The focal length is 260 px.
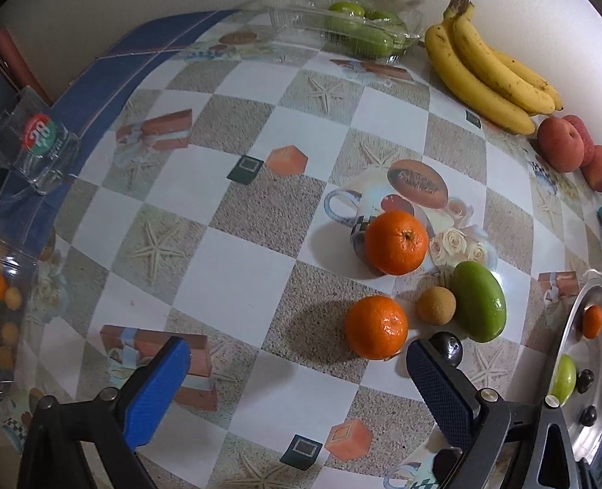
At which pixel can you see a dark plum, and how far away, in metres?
(450, 347), 0.130 metres

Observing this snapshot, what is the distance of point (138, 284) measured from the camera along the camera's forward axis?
15.8 centimetres

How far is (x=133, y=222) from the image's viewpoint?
0.174m

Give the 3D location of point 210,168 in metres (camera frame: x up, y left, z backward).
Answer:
(0.059, 0.069, -0.187)

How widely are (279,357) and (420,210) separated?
0.463ft

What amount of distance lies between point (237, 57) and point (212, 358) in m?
0.295

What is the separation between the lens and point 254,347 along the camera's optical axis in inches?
5.82

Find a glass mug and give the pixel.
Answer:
(33, 150)

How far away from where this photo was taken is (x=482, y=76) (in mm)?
189

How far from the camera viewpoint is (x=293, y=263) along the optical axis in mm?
165

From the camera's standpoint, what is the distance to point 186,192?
18.1 cm

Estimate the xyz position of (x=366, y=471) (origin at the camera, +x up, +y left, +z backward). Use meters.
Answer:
(-0.148, -0.045, -0.119)

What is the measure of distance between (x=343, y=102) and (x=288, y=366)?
215 mm

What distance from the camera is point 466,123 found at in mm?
207

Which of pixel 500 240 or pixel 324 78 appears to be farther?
pixel 324 78

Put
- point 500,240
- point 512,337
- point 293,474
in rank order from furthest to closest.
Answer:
point 500,240, point 512,337, point 293,474

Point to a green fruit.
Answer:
(480, 301)

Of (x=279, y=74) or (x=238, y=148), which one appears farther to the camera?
(x=279, y=74)

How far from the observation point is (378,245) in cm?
14.2

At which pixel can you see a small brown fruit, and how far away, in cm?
(436, 305), 13.7 cm

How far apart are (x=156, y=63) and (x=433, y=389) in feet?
1.378
